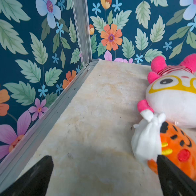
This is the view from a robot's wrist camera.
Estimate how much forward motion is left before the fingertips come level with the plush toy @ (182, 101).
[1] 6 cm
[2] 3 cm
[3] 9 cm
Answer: 3
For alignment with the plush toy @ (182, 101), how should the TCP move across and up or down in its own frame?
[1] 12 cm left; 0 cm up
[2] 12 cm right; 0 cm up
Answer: 2
